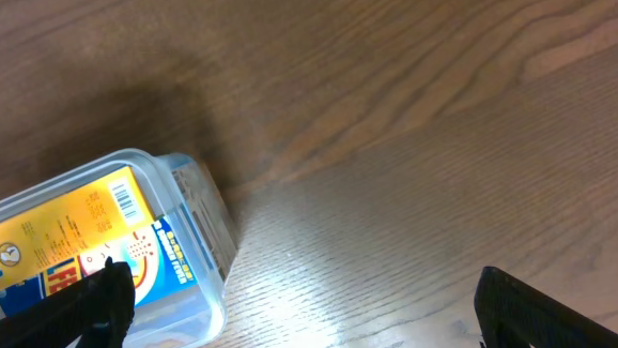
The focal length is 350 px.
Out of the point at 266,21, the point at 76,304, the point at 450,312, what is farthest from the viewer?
the point at 450,312

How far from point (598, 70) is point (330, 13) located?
228 mm

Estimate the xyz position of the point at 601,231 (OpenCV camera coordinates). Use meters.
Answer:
(0.259, 0.051, 0.310)

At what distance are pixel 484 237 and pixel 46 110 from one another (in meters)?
0.399

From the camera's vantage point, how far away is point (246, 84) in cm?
28.9

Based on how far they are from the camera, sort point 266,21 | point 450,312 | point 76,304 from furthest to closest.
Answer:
point 450,312
point 266,21
point 76,304

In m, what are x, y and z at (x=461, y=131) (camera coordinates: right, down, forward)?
(0.130, -0.037, 0.296)

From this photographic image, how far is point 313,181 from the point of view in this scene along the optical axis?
30.2cm

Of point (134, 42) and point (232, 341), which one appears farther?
point (232, 341)

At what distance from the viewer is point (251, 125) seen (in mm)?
294

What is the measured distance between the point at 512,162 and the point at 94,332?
1.044 ft

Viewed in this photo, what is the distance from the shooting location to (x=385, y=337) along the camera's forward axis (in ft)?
1.068

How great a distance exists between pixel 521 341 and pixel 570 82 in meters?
0.291

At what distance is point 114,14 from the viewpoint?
28.0cm

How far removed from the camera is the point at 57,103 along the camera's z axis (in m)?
0.291

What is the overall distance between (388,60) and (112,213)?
0.235 m

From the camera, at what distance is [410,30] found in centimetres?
28.2

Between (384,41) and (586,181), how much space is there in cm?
21.4

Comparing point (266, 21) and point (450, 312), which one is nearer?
point (266, 21)

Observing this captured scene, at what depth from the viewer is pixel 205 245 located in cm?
23.8

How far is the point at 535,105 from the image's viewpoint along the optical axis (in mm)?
293

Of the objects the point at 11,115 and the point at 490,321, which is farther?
the point at 11,115

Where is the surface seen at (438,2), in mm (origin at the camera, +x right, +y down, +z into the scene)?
(106, -140, 279)
